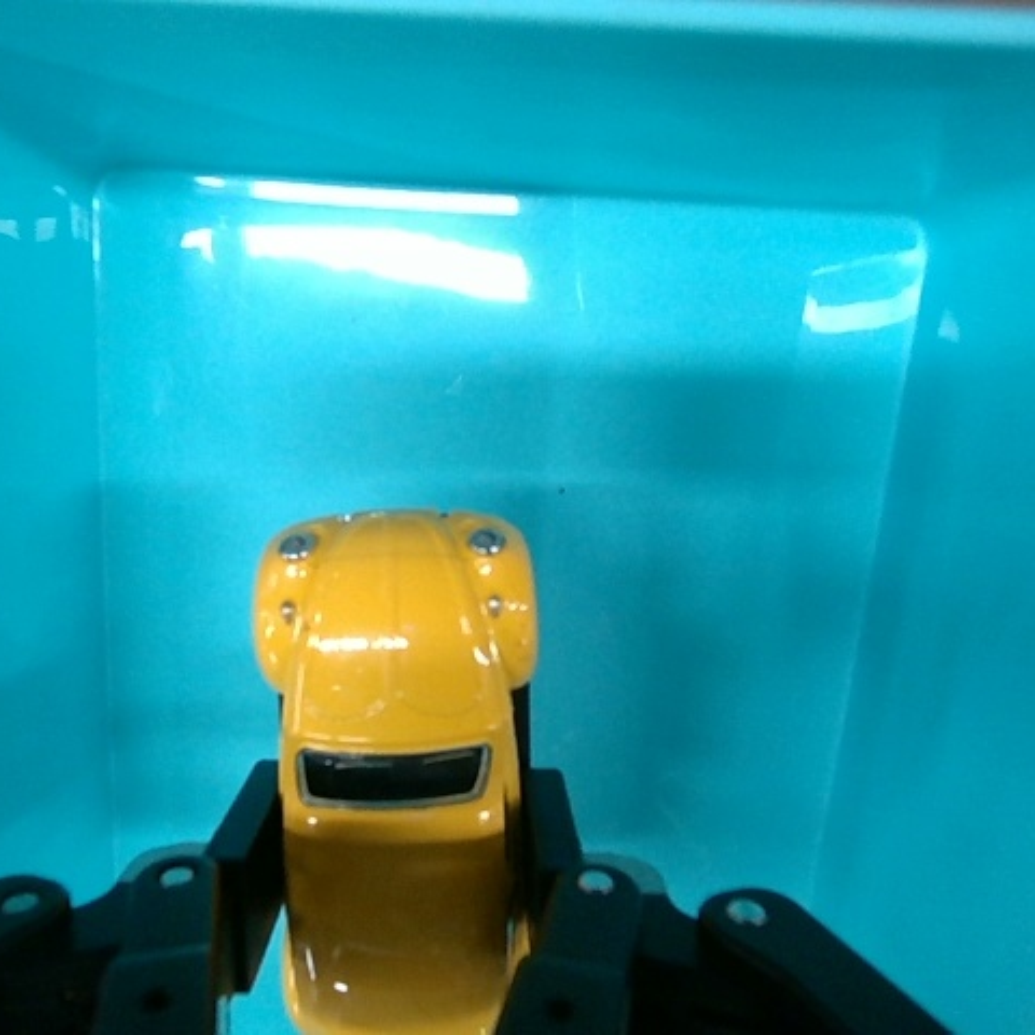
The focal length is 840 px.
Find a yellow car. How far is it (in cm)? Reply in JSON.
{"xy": [397, 626], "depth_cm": 13.2}
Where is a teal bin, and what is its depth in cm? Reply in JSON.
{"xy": [747, 300], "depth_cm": 22.1}
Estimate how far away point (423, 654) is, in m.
0.132
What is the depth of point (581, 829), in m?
0.256
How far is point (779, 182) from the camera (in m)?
0.193
